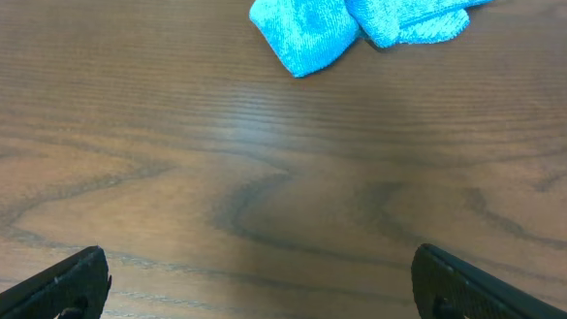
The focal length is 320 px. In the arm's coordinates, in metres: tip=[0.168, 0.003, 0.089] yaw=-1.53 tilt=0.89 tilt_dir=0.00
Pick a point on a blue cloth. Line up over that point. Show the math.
Blue cloth: pixel (312, 15)
Where the gripper would land: (248, 289)
Gap right in the picture ~ 0.046 m
Gap up in the picture ~ 0.191 m
Picture right, in the arm's axes = (cos(yaw), sin(yaw)) = (cos(-1.53), sin(-1.53)) = (0.041, -0.999)
Picture up, in the arm's axes = (-sin(yaw), cos(yaw)) = (0.999, 0.041)
Move = gap right * picture right + gap up * picture up = 0.046 * (0.041, -0.999) + 0.191 * (0.999, 0.041) = (0.193, -0.038) m
Goal = tip + move = (0.168, 0.003) + (0.193, -0.038) = (0.361, -0.035) m
Length of the move = sqrt(0.193**2 + (-0.038)**2) = 0.197 m
Lined up to begin with (within 0.02 m)? 0.197 >= 0.02, so no
